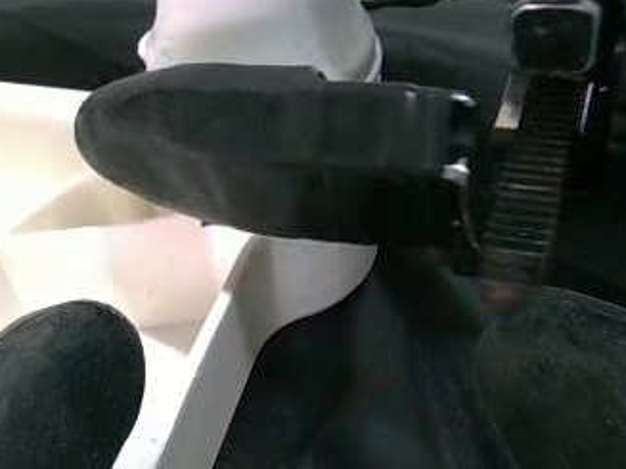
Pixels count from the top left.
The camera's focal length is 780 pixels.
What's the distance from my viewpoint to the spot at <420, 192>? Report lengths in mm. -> 103 millimeters.
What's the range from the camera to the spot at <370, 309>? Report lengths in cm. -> 17.5 centimeters.
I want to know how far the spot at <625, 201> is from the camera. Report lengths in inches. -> 4.4 inches.
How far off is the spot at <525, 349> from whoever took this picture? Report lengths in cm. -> 8.8 centimeters.
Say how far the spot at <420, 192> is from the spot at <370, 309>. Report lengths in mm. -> 76 millimeters.
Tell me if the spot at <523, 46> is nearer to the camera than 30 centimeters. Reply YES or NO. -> YES.
